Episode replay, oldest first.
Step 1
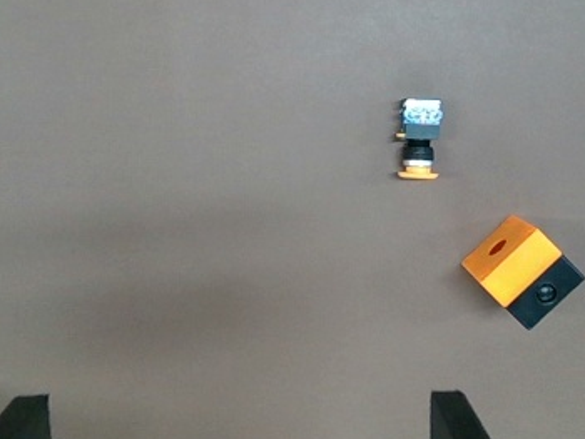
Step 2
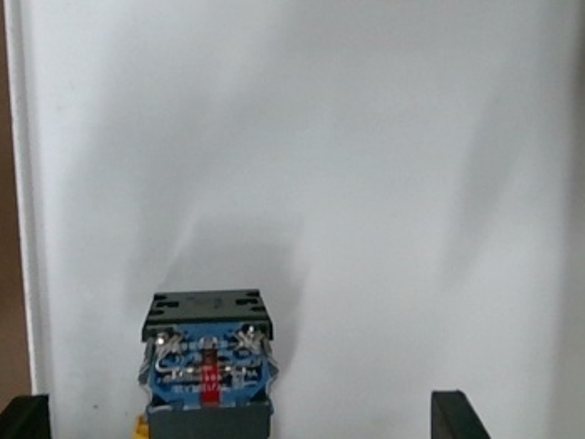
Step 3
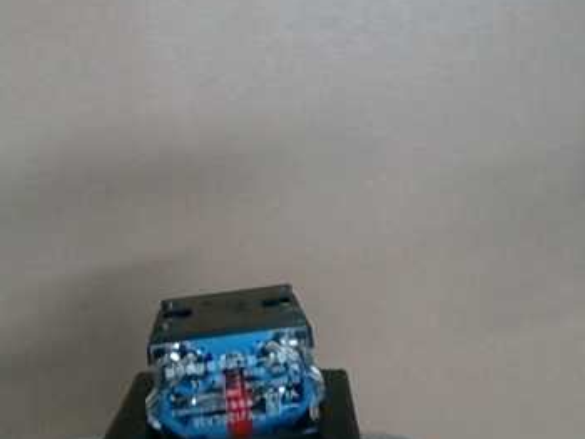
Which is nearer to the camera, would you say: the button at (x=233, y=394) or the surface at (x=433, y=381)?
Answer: the button at (x=233, y=394)
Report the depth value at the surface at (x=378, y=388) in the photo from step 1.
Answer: 0.693 m
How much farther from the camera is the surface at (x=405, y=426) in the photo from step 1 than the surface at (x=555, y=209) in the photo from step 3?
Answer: 0.397 m
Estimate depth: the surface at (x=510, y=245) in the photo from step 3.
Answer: 0.307 m
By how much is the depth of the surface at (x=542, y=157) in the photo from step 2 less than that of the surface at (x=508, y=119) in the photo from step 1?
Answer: 0.428 m
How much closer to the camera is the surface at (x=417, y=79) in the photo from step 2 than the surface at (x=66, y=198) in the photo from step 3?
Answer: 0.090 m
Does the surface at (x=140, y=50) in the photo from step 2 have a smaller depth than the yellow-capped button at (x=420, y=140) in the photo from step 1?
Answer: yes
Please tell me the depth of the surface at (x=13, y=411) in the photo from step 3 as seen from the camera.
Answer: 0.308 m
